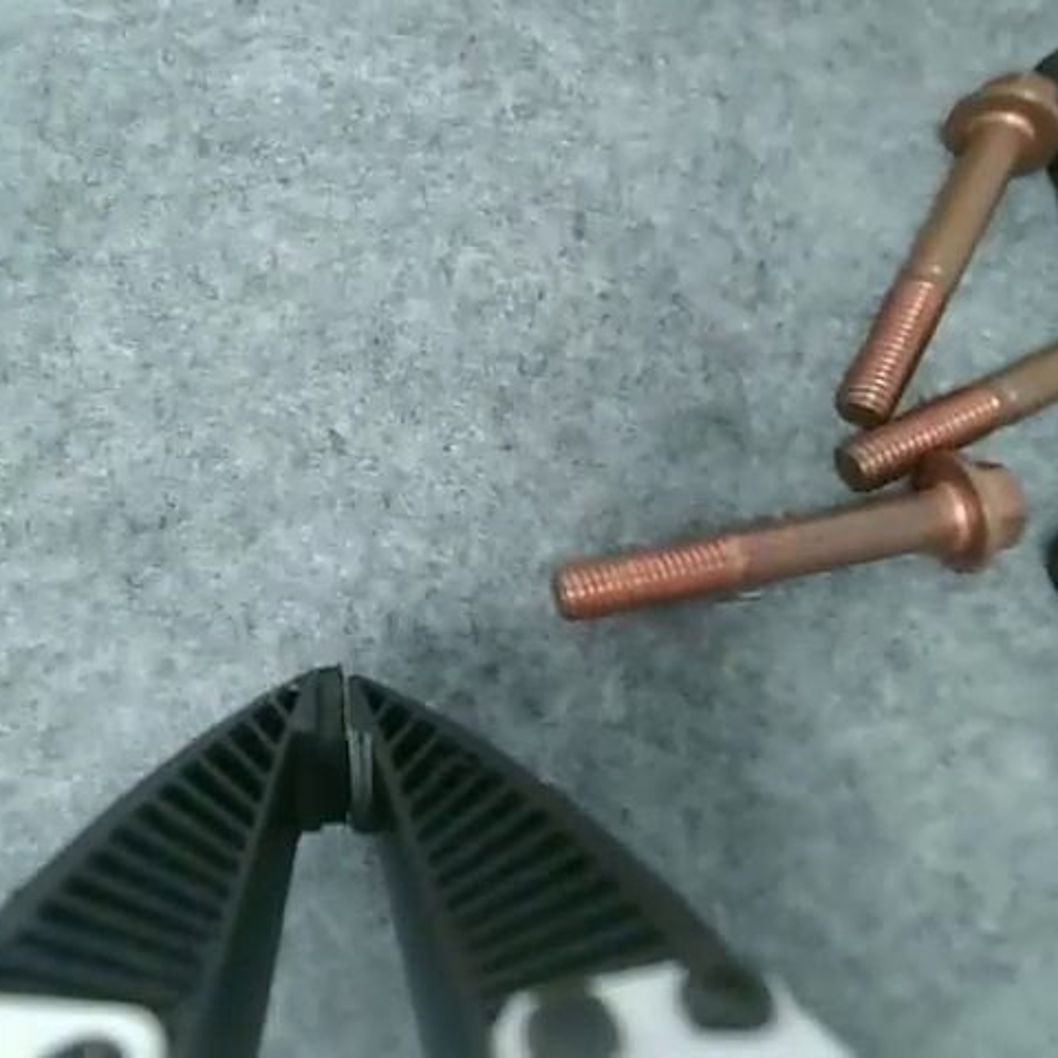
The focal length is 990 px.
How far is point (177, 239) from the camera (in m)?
0.187
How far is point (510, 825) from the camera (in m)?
0.096
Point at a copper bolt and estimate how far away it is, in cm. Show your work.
Location: (1008, 131)
Edges: (837, 396), (1040, 75)
Size in the image = sqrt((1040 - 837)^2 + (396 - 75)^2) = 380 px
Real size: about 7.3 cm
Distance = focal length * real size / size in the image = 990 * 7.3 / 380 = 19.0 cm
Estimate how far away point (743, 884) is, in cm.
15.4
